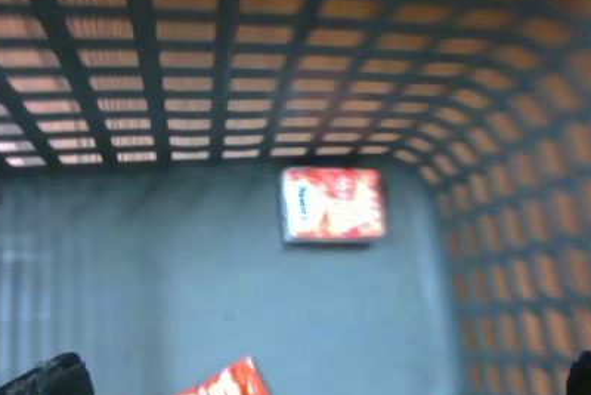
1. From the point of view of a person staring straight into this camera, is the basket seen at (x=73, y=225) toward their left or right?
right
2. If this photo were flipped vertically, which side would the basket seen at (x=73, y=225) be on, left or right?
left
